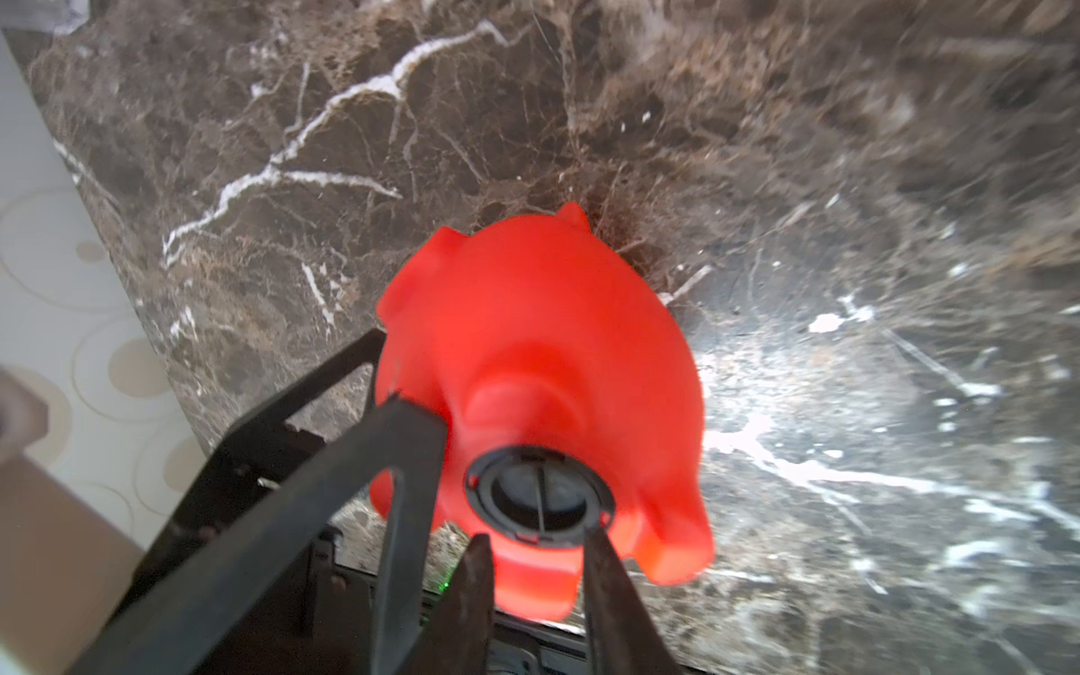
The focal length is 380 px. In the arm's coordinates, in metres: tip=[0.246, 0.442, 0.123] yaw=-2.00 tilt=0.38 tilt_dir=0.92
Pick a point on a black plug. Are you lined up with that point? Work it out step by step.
Black plug: at (540, 496)
Where the gripper would land: (555, 517)
Offset right in the picture ≈ -0.003 m
Offset up in the picture ≈ 0.007 m
Picture right, in the arm's axes = (cos(yaw), sin(yaw)) = (cos(-2.00), sin(-2.00)) = (-0.416, -0.909)
Picture up, in the arm's axes = (-sin(yaw), cos(yaw)) = (0.909, -0.416)
Move = offset right × picture right + offset up × picture up = -0.003 × (-0.416, -0.909) + 0.007 × (0.909, -0.416) = (0.008, 0.000) m
Goal = tip + move = (0.246, 0.442) + (0.008, 0.000) = (0.254, 0.442) m
Distance to move = √(0.008² + 0.000²) = 0.008 m
Lined up (within 0.02 m)? 0.008 < 0.02, so yes
